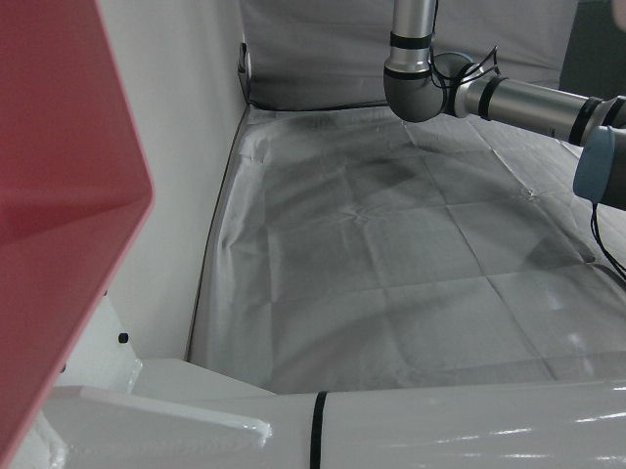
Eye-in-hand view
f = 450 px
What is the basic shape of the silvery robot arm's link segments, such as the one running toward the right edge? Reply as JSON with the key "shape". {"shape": "cylindrical"}
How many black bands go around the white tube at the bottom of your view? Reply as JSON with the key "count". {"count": 1}
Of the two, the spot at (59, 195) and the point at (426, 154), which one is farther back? The point at (426, 154)
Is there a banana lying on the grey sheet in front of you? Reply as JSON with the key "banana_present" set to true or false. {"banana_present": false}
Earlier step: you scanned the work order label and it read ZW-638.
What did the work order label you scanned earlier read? It read ZW-638.
